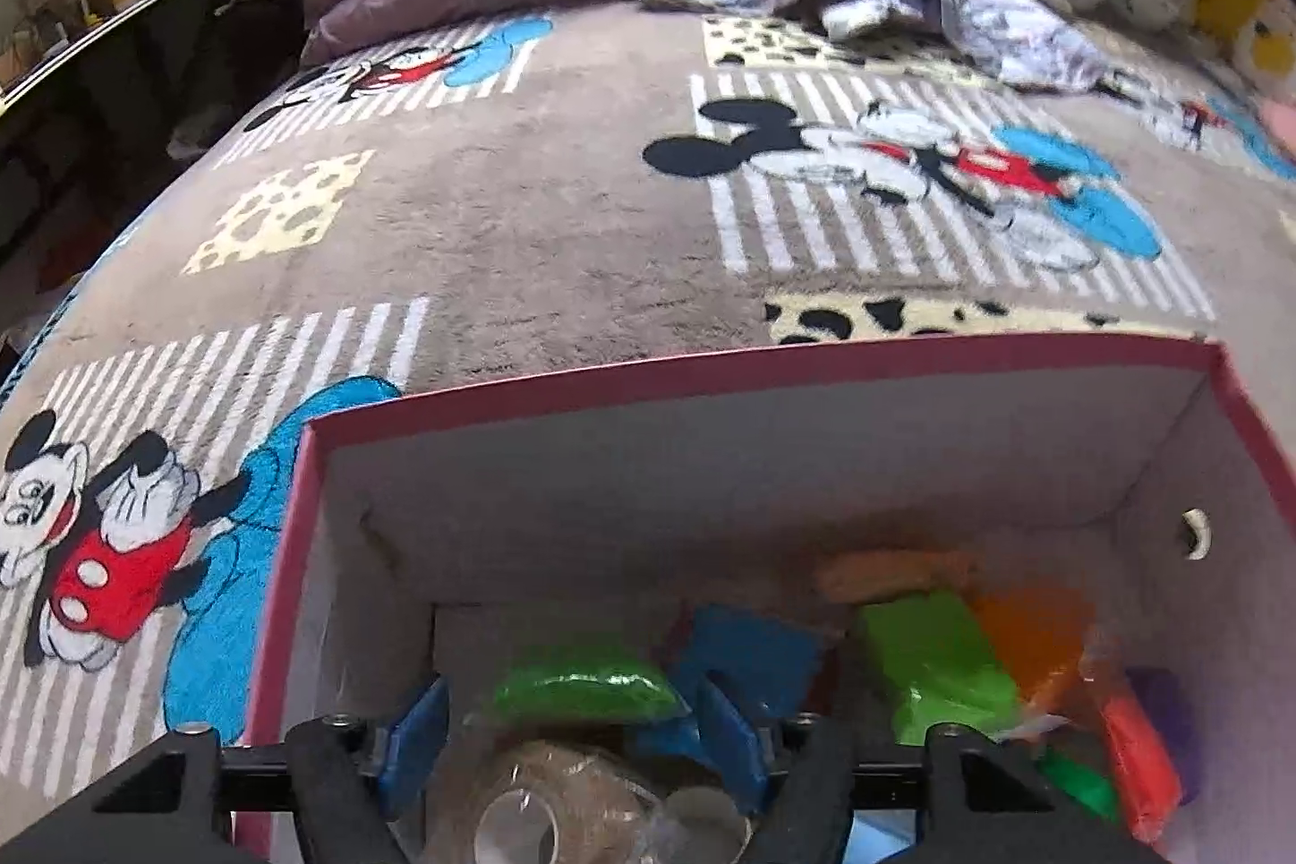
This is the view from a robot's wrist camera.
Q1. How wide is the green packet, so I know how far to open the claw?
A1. 2.0cm

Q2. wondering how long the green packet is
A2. 4.4cm

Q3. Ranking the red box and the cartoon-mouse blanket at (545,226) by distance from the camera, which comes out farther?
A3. the cartoon-mouse blanket

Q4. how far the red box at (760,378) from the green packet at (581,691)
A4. 8.9cm

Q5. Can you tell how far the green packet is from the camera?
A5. 16.6cm

